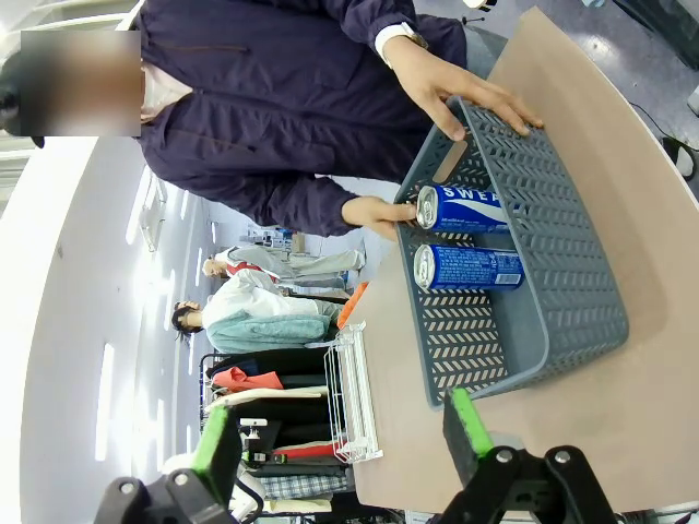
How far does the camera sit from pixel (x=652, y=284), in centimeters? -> 31.1 centimeters
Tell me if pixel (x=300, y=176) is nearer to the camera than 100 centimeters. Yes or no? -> yes
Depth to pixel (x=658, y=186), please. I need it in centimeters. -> 30.1 centimeters
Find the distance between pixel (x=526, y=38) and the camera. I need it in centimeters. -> 47.6 centimeters
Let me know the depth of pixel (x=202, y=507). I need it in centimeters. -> 8.3 centimeters
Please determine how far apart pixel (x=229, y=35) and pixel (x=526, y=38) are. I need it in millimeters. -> 451 millimeters
